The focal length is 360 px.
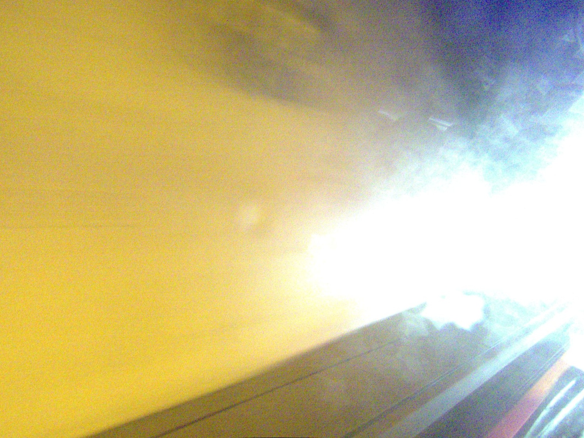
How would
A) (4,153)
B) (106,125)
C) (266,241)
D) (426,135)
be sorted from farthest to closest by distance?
(426,135)
(266,241)
(106,125)
(4,153)

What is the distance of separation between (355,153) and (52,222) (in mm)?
3468

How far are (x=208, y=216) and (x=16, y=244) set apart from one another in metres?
1.28

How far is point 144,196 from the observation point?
2.61 meters

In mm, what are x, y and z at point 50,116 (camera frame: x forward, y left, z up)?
(2179, 1493, 611)

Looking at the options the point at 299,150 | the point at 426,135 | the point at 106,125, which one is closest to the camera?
the point at 106,125

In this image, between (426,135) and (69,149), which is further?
(426,135)

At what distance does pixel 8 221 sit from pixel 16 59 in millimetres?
910

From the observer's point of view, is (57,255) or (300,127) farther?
(300,127)

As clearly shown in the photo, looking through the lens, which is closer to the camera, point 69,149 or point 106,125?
point 69,149

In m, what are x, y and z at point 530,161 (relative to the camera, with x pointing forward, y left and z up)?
(22.76, -14.59, 3.37)

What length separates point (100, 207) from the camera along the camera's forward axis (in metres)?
2.38

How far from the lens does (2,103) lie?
2.01 meters

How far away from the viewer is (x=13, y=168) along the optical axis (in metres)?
2.06

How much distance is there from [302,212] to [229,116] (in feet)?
4.15

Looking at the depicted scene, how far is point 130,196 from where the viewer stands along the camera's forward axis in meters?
2.52

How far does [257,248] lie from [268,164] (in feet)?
2.59

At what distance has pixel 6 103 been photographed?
6.63ft

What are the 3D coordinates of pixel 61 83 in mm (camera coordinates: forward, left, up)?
(2182, 1425, 808)

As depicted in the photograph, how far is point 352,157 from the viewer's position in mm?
4601

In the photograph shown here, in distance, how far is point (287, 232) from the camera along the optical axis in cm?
360

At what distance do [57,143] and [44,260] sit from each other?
2.29ft

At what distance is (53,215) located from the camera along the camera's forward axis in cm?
217
